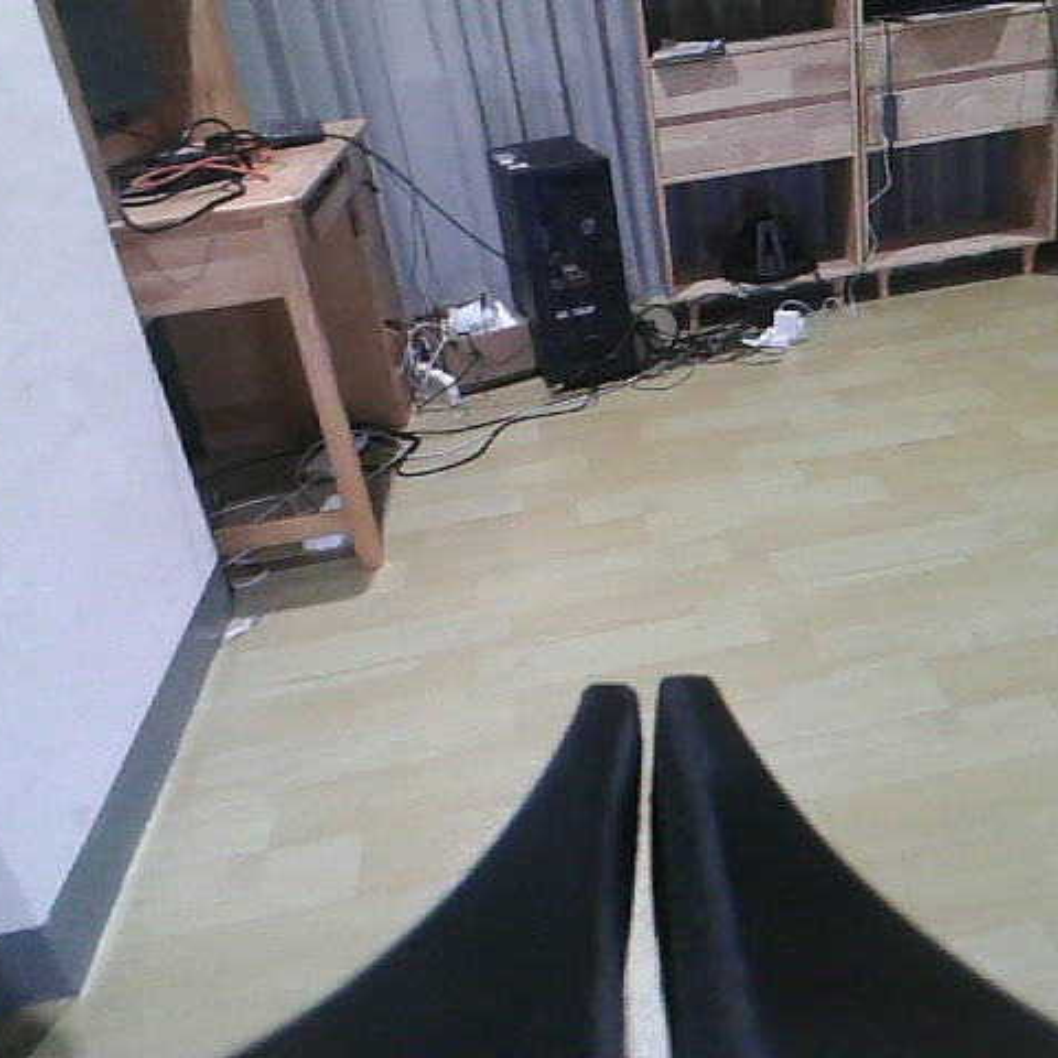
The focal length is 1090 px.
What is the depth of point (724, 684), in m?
1.66
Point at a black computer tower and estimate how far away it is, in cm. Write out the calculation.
Position in the image: (552, 186)
Edges: (545, 139), (584, 385)
Apparent span = sqrt((584 - 545)^2 + (385 - 139)^2) = 249 px
Real span ≈ 67.8 cm
Depth = focal length * real span / apparent span = 1090 * 67.8 / 249 = 296.8 cm
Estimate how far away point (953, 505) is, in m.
2.08
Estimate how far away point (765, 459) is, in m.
2.37
